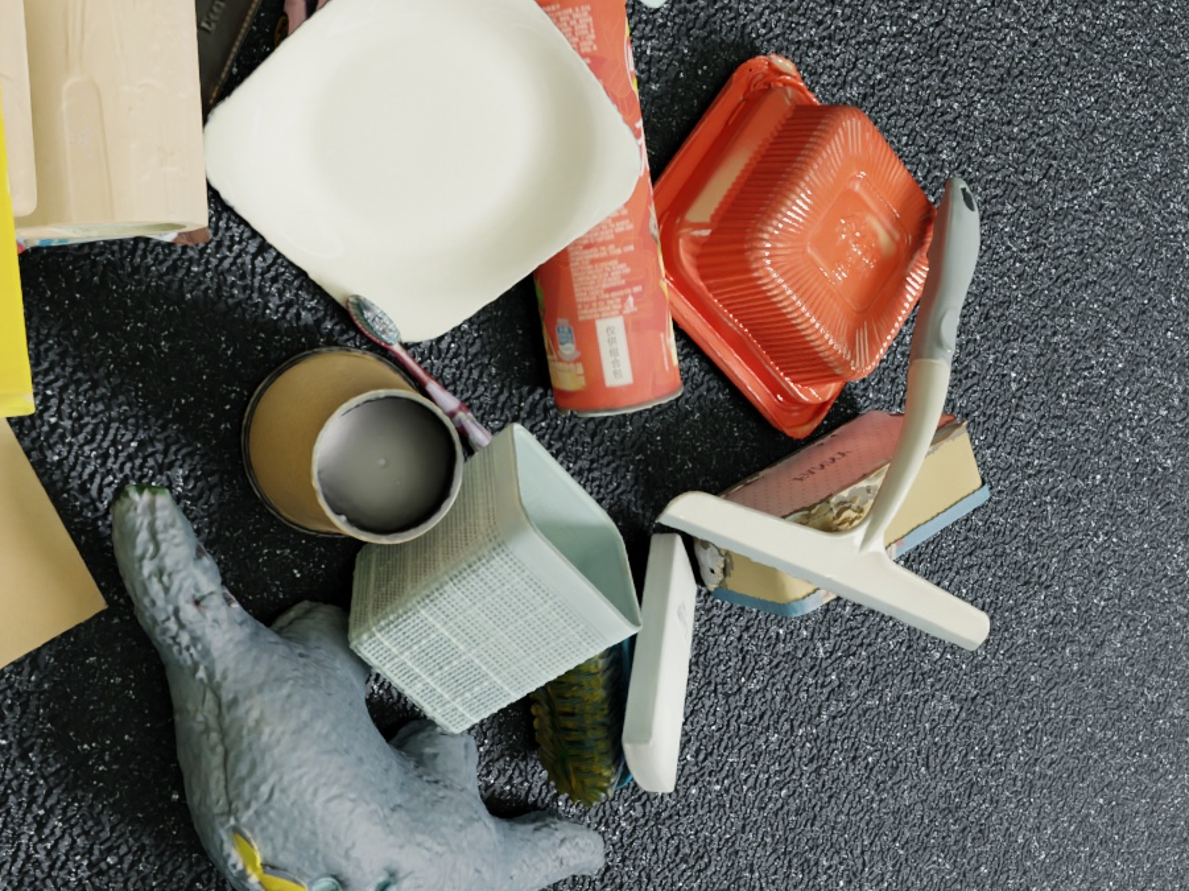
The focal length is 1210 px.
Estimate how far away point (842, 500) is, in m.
0.690
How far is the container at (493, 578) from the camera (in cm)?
57.7
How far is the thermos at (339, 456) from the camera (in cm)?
53.7
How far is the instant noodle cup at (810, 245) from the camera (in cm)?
69.0
